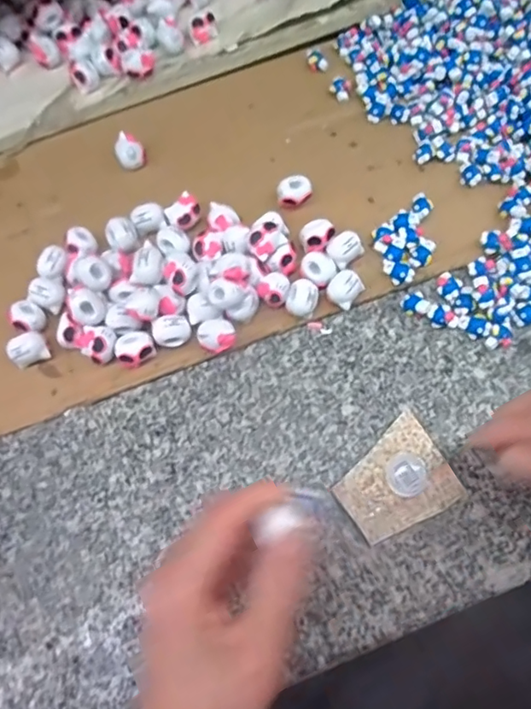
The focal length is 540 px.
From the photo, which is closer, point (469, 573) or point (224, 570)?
point (224, 570)

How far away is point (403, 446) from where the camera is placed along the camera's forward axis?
350 millimetres

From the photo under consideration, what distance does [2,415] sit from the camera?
371 mm

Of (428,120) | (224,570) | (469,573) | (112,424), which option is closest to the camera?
(224,570)

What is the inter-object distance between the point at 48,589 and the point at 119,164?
1.038ft

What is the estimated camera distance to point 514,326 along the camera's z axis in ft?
1.27

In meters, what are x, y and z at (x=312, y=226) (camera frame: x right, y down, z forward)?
(0.034, -0.094, 0.396)

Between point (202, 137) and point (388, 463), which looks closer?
point (388, 463)

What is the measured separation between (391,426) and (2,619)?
269 millimetres

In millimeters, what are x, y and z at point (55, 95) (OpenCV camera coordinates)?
(-182, -224, 464)

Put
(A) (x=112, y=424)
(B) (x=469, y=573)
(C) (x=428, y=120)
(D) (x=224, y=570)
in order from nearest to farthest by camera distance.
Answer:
(D) (x=224, y=570) < (B) (x=469, y=573) < (A) (x=112, y=424) < (C) (x=428, y=120)

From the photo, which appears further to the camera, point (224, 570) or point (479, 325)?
point (479, 325)

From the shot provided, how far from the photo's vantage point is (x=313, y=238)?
0.39m

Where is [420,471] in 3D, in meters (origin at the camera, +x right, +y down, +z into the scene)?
(0.099, 0.074, 0.342)

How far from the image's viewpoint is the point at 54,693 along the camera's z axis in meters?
0.31

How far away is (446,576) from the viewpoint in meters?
0.33

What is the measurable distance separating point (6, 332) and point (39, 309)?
36mm

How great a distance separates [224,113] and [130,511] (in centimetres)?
33.4

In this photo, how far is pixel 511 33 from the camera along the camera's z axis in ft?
1.47

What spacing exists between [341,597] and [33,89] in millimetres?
473

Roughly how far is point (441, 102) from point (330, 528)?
34.9 centimetres

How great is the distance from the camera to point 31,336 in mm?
370

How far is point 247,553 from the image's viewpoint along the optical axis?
24.8cm
